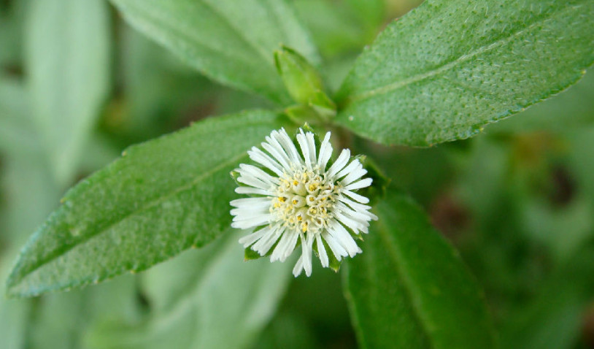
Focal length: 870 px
- How far do you reckon the white flower located at (x=302, y=200) is from the broad green leaf located at (x=141, y=206) in millimeters?
- roughly 11 mm
- I need to know if the white petal located at (x=307, y=253) is closer than 30 mm to the camera. Reply YES or NO.
- NO
- Between the spot at (x=14, y=285) and the white petal located at (x=307, y=253), what's the distance in millimeters?
- Straight line: 20 mm.
